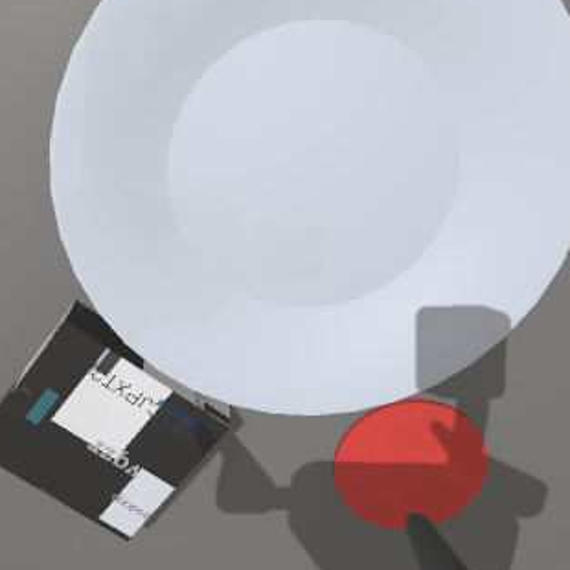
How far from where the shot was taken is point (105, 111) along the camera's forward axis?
0.911 feet

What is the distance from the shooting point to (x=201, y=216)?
31.3cm

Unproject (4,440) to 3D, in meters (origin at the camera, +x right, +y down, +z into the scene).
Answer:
(-0.148, 0.082, 0.324)

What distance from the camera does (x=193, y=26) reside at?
274 millimetres

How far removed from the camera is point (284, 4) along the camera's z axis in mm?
278

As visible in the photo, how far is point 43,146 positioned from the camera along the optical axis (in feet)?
0.969

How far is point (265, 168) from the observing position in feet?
1.009

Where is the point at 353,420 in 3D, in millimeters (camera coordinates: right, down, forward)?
(37, 76, 372)

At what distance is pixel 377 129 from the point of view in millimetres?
306

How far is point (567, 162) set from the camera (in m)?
0.305
